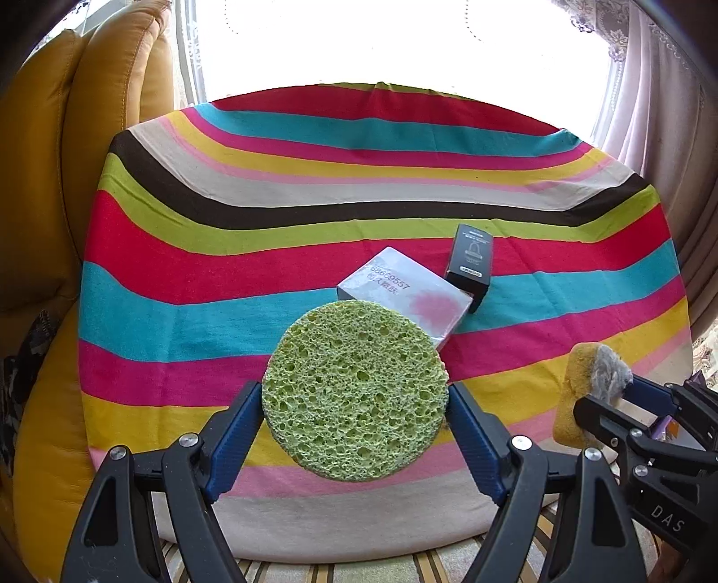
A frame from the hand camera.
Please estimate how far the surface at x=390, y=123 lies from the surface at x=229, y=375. 48.6 centimeters
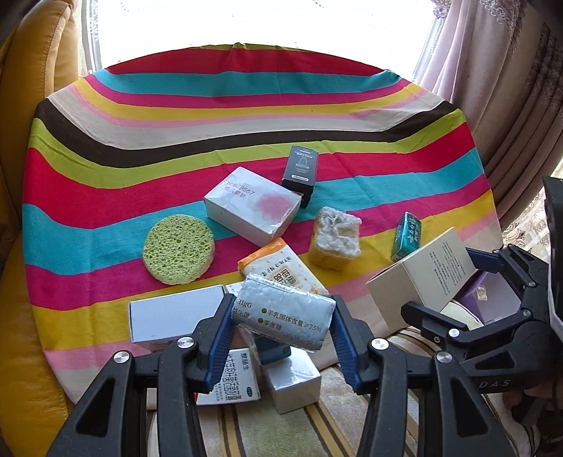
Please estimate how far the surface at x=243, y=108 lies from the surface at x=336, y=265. 40.5 centimeters
